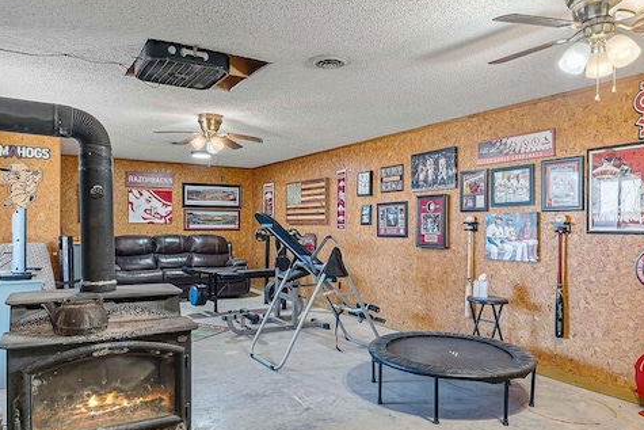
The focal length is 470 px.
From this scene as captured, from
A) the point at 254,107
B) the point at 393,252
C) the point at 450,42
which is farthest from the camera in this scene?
the point at 393,252

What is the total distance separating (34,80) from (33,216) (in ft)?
6.75

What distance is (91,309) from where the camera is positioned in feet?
7.14

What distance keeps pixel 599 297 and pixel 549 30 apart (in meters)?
2.16

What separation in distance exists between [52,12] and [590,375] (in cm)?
445

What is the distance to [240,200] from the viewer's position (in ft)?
30.6

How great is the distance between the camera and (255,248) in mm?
9248

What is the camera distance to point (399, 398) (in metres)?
3.55

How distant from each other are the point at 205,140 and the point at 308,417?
10.0 feet

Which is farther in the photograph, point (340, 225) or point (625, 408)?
point (340, 225)

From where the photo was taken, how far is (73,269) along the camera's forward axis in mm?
6005

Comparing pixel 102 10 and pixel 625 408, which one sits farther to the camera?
pixel 625 408

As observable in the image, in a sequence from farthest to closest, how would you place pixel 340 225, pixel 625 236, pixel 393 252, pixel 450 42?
1. pixel 340 225
2. pixel 393 252
3. pixel 625 236
4. pixel 450 42

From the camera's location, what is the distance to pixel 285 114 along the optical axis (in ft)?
15.5

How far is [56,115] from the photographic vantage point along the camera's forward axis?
2.31m

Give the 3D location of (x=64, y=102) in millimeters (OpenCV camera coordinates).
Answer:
(-2297, -1000, 4151)

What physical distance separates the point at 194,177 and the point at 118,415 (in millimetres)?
6956

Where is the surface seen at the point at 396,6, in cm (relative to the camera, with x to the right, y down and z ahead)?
(37, -105, 240)

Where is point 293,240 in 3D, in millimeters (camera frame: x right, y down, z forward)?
(-297, 270, 4825)

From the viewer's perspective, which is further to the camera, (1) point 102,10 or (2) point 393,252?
(2) point 393,252

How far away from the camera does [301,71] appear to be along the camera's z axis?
3.40 m

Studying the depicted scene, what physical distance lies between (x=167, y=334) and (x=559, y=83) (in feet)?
11.1
